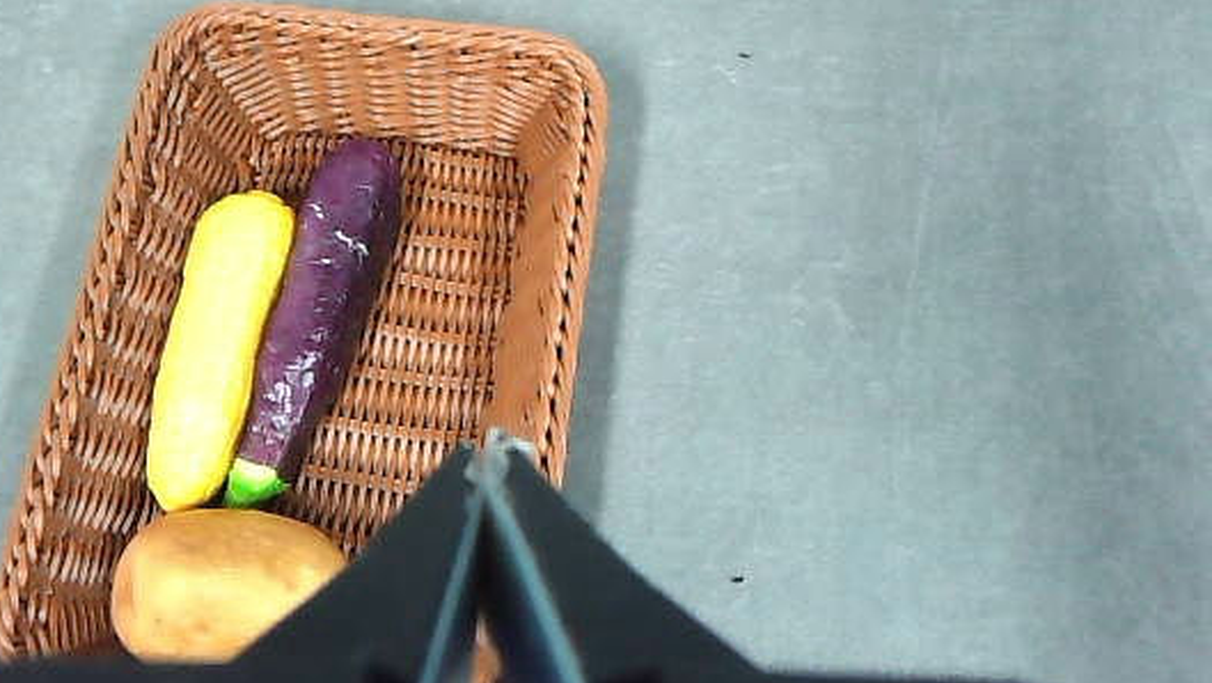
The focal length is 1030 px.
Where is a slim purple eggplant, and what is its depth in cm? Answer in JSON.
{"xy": [315, 308], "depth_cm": 41.2}
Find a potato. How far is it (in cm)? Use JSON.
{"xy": [209, 581], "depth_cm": 35.9}
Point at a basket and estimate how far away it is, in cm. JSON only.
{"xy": [537, 212], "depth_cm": 44.2}
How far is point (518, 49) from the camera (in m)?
0.433
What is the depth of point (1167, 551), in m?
0.424
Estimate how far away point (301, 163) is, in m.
0.478
